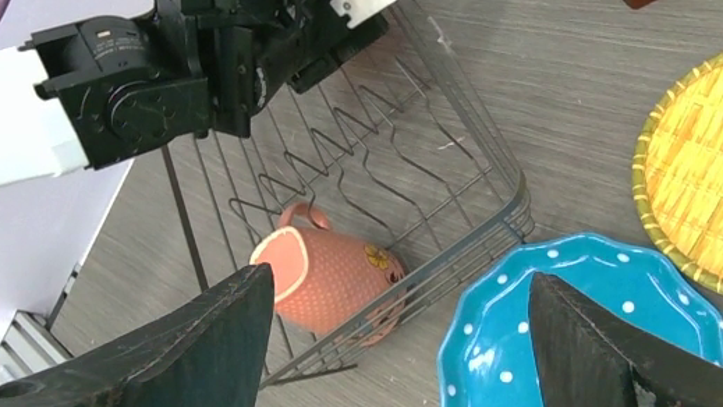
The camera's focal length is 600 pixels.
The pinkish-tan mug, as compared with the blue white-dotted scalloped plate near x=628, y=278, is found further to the left in the image.
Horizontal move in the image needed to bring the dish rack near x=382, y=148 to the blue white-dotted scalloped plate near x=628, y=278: right.
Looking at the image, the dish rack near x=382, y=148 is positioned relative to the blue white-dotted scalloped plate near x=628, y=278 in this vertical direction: up.
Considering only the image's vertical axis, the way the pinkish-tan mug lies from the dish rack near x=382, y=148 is down.
